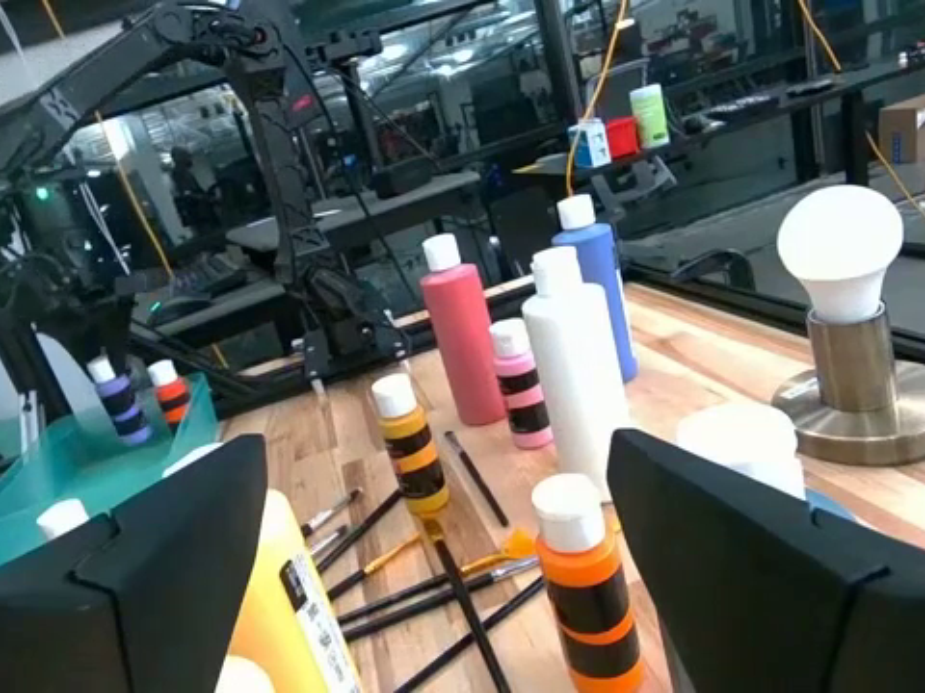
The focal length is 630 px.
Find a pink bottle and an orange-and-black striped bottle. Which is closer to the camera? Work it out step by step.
Pink bottle: at (451, 289), depth ≈ 51.2 cm
Orange-and-black striped bottle: at (577, 541), depth ≈ 24.7 cm
Compare the depths: 24.7 < 51.2
Closer: orange-and-black striped bottle
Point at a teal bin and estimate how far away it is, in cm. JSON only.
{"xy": [79, 464], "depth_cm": 73.3}
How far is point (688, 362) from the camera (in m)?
0.546
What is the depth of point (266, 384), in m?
0.782
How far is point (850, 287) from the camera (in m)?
0.347
